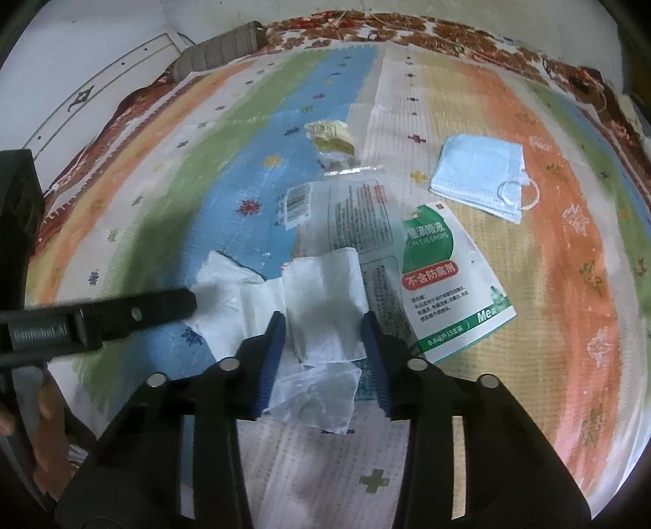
<question>farther from camera: pixel (252, 356) or pixel (358, 315)?</question>
<answer>Pixel (358, 315) is the farther one.</answer>
<question>Would you say pixel (287, 208) or pixel (156, 149) is farther from the camera?</question>
<answer>Pixel (156, 149), it's more distant.</answer>
<question>Camera-to-pixel (424, 178) range?</question>
<answer>20.4 centimetres, roughly.</answer>
<question>What's the distance from my viewpoint to pixel (463, 143)?</question>
<answer>I'd say 18.6 centimetres.</answer>
<question>What's the z-distance of pixel (314, 134) from the camera?</question>
<answer>It's about 22.4 centimetres away.</answer>
